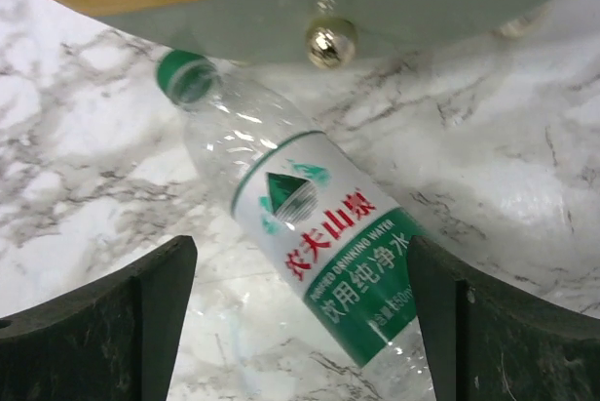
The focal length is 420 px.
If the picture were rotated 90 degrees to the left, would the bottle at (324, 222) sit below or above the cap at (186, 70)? Above.
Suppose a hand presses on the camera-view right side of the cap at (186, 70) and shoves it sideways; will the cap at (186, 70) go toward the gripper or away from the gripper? Away from the gripper.
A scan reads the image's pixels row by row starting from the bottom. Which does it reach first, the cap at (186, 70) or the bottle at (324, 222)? The bottle.
